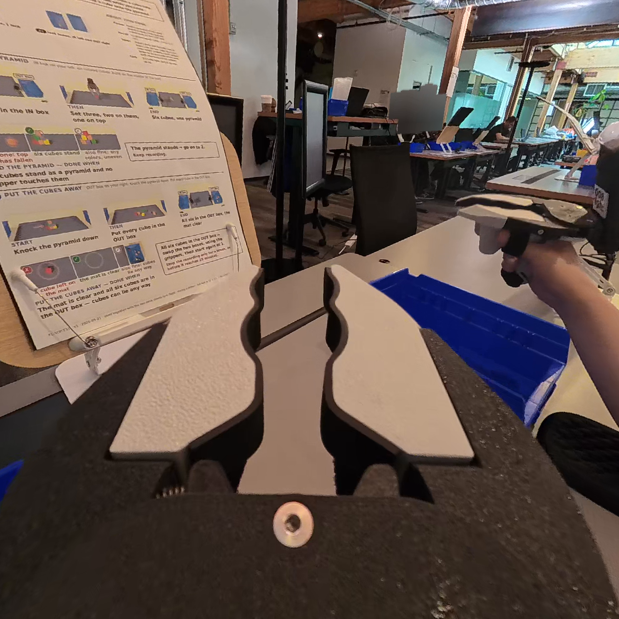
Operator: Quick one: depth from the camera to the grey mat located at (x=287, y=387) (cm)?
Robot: 50.6 cm
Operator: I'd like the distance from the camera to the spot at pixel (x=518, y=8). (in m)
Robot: 4.763 m
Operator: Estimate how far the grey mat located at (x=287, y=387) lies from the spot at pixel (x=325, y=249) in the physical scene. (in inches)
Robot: 102.2 in
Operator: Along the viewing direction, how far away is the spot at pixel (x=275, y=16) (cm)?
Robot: 468.2 cm
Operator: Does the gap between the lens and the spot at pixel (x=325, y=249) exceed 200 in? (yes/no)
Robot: No
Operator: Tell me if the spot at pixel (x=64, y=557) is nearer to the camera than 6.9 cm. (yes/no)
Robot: Yes
